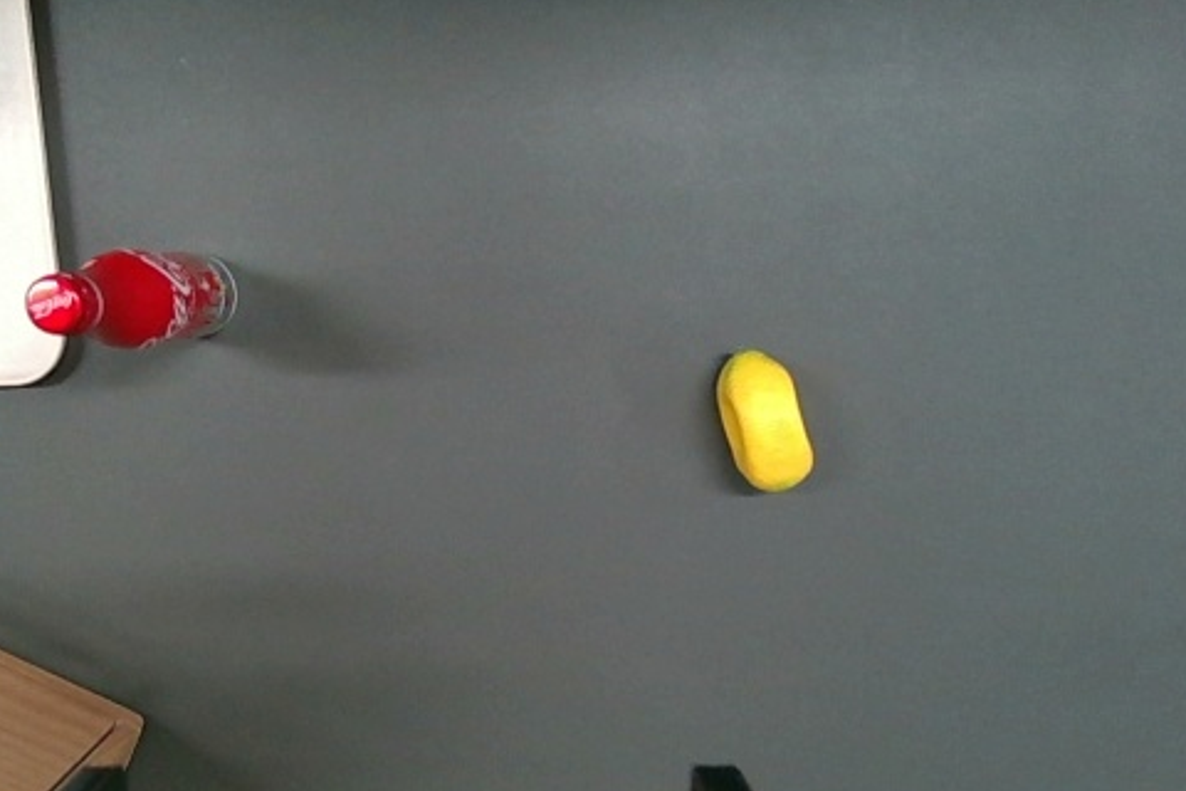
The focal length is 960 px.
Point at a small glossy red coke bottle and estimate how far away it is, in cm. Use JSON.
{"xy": [132, 297], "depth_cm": 46.1}
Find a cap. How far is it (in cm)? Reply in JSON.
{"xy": [60, 302], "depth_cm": 42.6}
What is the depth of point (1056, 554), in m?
0.603
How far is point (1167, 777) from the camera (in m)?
0.628
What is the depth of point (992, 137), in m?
0.559
